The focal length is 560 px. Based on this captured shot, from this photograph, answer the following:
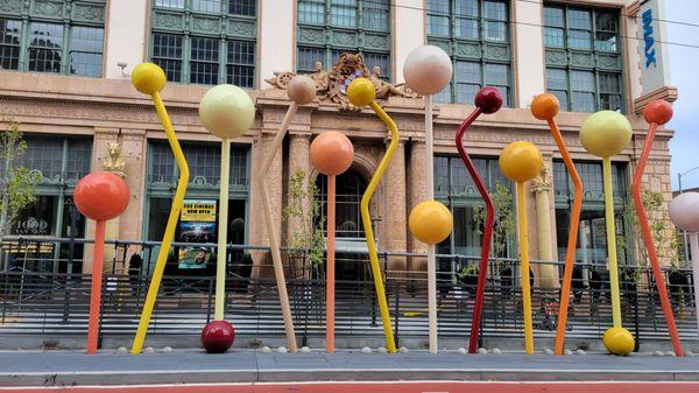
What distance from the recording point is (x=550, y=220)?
968 inches

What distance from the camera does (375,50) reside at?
82.0ft

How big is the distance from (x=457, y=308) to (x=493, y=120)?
1413 centimetres

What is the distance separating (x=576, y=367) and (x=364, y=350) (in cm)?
408

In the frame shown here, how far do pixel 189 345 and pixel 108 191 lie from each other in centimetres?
384

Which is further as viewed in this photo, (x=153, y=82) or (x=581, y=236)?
(x=581, y=236)

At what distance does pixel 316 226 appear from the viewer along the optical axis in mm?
21453

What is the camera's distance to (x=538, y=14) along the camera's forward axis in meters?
26.5

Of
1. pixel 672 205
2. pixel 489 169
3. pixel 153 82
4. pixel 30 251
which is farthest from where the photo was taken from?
pixel 489 169

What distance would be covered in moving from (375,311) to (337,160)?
4.16 metres

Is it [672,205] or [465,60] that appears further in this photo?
[465,60]

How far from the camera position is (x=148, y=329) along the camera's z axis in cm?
1156

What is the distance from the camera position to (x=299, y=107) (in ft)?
73.3

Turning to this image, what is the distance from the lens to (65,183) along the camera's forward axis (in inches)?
847

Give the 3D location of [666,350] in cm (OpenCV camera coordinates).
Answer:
(732, 355, 1297)

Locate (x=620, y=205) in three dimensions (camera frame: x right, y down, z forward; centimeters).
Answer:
(1255, 43, 2606)

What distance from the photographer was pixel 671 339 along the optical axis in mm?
12133

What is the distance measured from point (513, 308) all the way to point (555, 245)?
12.9m

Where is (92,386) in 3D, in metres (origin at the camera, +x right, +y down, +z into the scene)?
(-3.14, 2.32, 6.88)

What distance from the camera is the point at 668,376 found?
8672mm

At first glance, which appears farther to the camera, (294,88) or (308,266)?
(308,266)

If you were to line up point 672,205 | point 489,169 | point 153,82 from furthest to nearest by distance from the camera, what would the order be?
point 489,169, point 672,205, point 153,82

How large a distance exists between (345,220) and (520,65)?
1100cm
